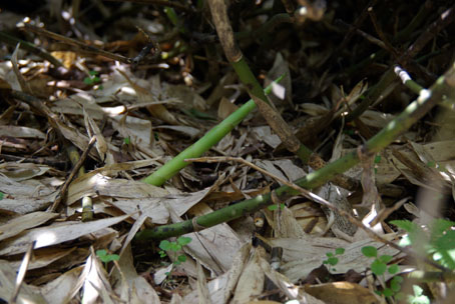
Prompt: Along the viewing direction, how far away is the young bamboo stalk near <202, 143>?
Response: 91.0 centimeters

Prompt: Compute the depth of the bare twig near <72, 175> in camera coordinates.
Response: 89.1 centimeters

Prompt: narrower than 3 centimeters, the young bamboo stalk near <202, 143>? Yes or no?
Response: Yes

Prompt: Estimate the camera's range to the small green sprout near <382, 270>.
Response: 72.5 centimeters

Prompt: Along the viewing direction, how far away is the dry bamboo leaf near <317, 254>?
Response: 81.5 centimeters

